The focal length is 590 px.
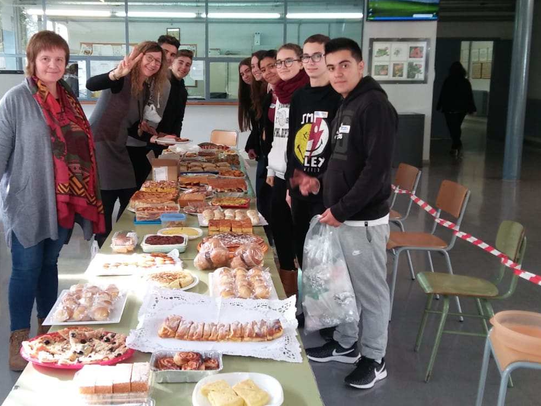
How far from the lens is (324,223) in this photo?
9.00 feet

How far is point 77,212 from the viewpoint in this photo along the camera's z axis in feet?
9.17

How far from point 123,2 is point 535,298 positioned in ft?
25.6

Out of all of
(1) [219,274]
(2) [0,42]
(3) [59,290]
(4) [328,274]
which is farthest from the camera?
(2) [0,42]

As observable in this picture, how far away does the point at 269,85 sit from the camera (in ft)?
14.6

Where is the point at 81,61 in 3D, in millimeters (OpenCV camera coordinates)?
(-3083, -2301, 9409)

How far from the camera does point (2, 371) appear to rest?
2942mm

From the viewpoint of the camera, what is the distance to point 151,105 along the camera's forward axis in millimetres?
4192

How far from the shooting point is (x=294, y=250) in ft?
11.7

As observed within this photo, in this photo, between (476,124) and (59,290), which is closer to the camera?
(59,290)

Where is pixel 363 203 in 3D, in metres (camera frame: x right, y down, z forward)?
(0.40, 0.00, 2.60)

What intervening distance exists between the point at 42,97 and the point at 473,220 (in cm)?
507

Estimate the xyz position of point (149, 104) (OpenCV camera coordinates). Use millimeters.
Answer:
(-870, -706, 4171)

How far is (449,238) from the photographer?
19.0ft

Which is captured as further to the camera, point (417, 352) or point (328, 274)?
point (417, 352)

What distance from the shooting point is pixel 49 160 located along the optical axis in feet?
8.63

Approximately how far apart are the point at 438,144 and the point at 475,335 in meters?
10.9

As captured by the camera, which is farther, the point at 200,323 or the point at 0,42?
the point at 0,42

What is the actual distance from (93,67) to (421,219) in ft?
19.4

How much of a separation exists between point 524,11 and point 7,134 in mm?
8038

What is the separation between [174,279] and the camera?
2.11 meters

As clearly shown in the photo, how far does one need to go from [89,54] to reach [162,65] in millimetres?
6489

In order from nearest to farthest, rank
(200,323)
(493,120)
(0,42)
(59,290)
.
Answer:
(200,323)
(59,290)
(0,42)
(493,120)
